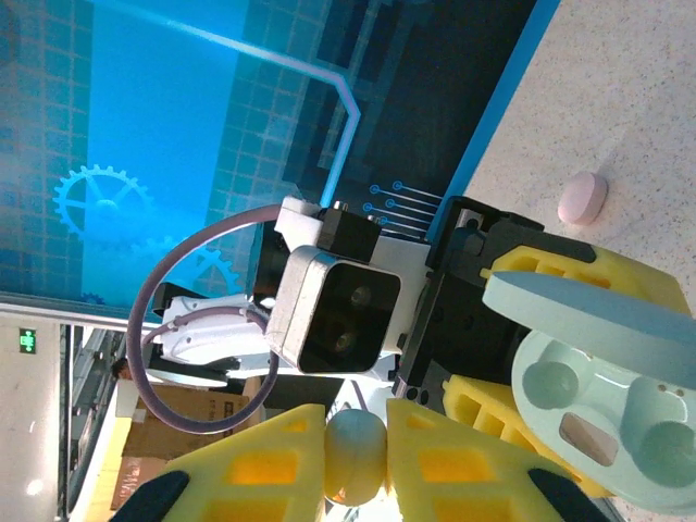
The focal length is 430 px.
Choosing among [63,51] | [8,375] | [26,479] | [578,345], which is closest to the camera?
[578,345]

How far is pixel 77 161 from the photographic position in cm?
65.9

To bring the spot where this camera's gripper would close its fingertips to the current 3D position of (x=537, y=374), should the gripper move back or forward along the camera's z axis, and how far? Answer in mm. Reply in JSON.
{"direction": "forward", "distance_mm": 40}

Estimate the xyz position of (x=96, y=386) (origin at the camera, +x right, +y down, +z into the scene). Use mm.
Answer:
(-3437, 1645, 5721)

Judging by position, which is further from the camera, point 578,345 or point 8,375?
point 8,375

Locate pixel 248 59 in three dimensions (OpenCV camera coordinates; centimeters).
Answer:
(-15.1, -30.7, 63.1)

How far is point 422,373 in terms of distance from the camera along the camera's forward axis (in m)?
0.18

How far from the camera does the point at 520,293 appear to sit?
0.328ft

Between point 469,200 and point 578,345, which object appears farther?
point 469,200

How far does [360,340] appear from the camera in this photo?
16.1 centimetres

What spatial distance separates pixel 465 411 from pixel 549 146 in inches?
20.00

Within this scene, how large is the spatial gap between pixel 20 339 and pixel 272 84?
16.125 ft

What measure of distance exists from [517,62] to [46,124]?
2.373ft

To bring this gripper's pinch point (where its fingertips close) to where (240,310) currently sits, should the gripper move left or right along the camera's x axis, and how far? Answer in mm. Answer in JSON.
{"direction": "left", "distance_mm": 98}

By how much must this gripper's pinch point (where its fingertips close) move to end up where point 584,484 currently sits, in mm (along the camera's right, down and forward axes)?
(65, 27, 26)

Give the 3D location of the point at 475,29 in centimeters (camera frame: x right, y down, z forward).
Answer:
(19.9, -37.2, 66.7)

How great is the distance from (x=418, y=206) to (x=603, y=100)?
373 mm

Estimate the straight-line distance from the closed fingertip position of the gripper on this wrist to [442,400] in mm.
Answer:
81

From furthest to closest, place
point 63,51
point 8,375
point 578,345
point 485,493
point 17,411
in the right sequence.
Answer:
point 17,411
point 8,375
point 63,51
point 578,345
point 485,493

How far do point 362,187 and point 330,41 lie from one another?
0.24 m

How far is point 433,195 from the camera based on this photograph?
81.1 centimetres

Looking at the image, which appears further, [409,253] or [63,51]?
[63,51]

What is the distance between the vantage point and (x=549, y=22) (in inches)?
23.85

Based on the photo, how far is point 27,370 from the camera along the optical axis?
447.8 cm

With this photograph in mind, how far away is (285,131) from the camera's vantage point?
69.8cm

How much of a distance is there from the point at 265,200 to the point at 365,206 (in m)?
0.18

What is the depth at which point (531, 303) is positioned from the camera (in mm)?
97
